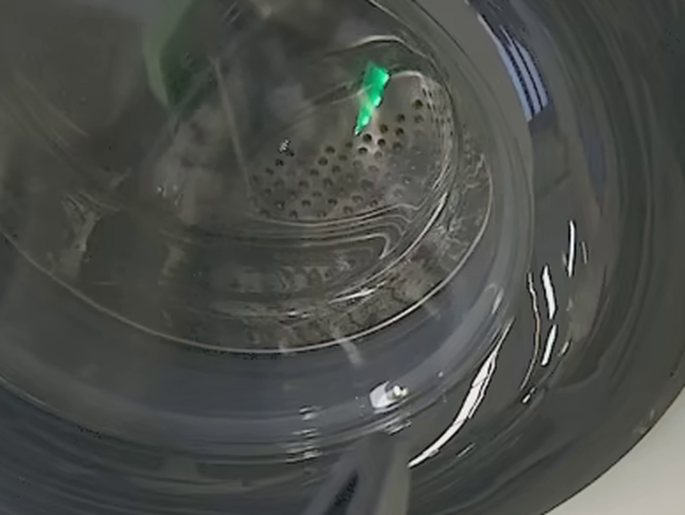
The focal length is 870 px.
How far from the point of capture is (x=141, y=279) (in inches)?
19.51

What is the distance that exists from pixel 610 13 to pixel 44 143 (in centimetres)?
26.5

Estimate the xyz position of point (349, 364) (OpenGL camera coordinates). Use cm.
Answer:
(0.5, -6.0, -50.6)

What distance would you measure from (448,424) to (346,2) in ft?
0.709

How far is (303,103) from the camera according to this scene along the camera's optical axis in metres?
0.438

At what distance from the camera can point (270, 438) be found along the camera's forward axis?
508 millimetres

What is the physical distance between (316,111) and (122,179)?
101mm

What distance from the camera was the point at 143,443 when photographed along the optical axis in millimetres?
508

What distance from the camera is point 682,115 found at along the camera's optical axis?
1.095 ft

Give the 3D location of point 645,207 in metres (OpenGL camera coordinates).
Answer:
(0.129, 0.022, -0.363)

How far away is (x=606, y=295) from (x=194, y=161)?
211 millimetres

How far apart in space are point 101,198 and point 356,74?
0.141 meters

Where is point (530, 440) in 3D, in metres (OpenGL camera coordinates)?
(0.098, -0.096, -0.451)

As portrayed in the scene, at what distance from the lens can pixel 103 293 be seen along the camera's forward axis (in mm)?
495

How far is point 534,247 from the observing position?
40.9 cm

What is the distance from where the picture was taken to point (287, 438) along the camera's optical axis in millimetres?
506

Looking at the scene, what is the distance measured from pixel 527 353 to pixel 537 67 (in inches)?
5.79

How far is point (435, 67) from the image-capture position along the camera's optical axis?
407 mm
